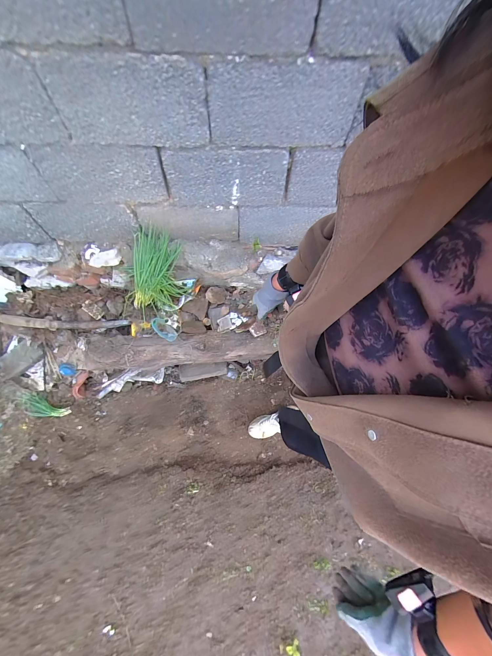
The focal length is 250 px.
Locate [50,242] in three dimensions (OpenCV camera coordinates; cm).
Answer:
(-82.7, -36.0, 105.7)

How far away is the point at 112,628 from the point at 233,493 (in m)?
0.67

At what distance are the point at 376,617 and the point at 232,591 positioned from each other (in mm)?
936

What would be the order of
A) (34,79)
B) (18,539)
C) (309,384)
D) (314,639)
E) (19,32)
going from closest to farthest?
(309,384) → (19,32) → (34,79) → (314,639) → (18,539)

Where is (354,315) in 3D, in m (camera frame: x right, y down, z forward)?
(0.112, -0.013, 0.258)

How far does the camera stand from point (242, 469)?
1229 mm

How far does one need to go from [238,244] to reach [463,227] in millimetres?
975

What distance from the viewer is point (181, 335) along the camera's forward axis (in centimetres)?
112.1

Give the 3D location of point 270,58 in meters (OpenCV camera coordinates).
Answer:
(0.058, -0.641, 0.594)

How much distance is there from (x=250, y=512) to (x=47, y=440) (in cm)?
106.4

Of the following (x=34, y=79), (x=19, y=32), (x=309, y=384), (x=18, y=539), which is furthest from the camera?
(x=18, y=539)

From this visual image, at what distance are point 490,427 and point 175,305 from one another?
1.11 m

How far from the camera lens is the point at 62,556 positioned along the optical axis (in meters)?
1.10

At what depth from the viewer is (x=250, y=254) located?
112.3cm

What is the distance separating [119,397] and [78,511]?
1.709 ft

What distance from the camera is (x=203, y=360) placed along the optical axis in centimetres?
114.8

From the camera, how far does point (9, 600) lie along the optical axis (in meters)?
1.03

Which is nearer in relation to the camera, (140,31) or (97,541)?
(140,31)

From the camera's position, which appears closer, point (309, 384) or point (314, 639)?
point (309, 384)

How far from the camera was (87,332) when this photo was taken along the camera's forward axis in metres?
1.24

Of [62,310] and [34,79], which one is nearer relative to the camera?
[34,79]

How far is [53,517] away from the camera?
1.15 metres

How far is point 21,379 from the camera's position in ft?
4.26
